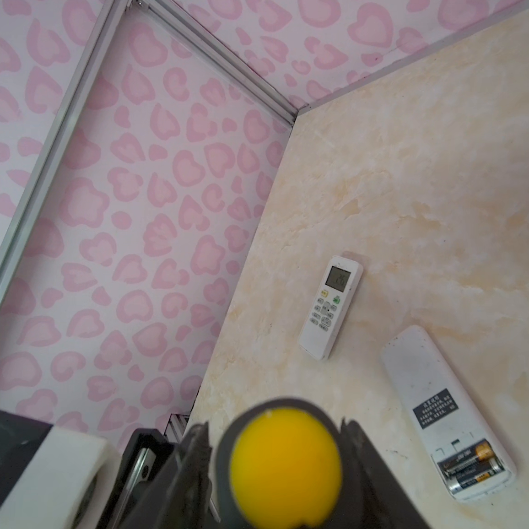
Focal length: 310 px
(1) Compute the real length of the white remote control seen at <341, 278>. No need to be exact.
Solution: It measures roughly 13 centimeters.
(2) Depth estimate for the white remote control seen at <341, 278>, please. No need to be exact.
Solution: 41 centimeters or so.
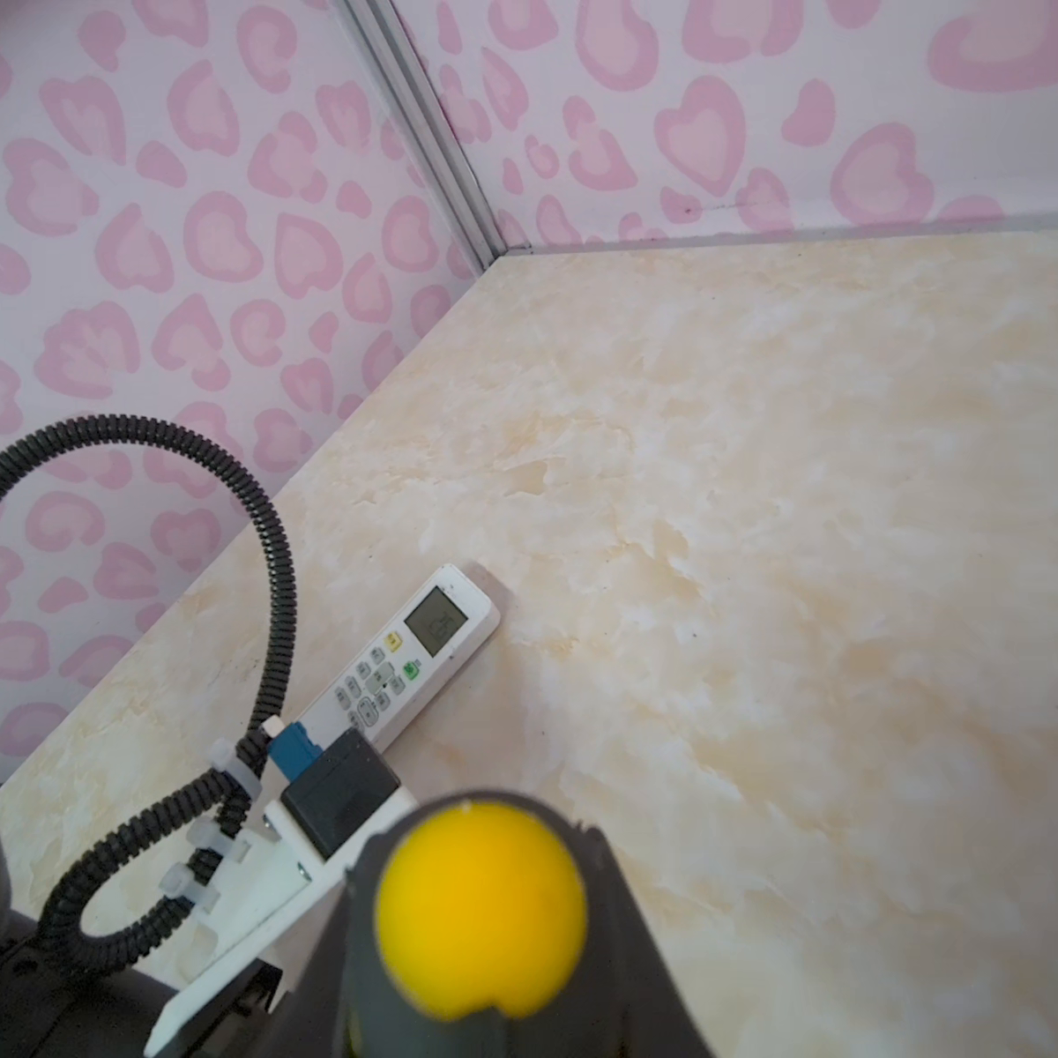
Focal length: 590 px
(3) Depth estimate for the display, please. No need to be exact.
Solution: 33 centimeters or so.
